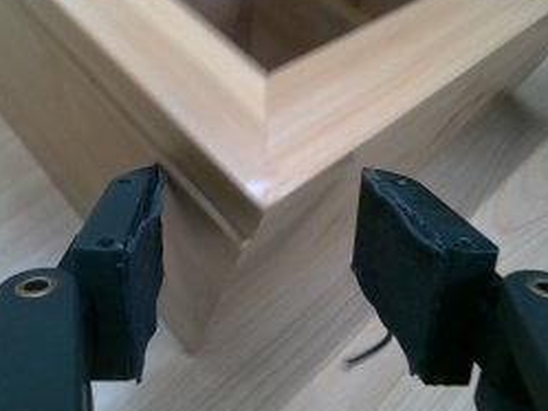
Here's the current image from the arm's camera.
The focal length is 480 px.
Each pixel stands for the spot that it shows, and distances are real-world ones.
**Question:** Based on this photo, what's the distance between the spot at (531, 183) and the spot at (203, 183)?
**Answer:** About 20.3 cm.

**Question:** depth of the spot at (280, 205)
**Answer:** About 8.7 cm.

**Question:** Measure the straight-line distance from the spot at (282, 264) to the spot at (280, 205).
**Answer:** About 5.3 cm.

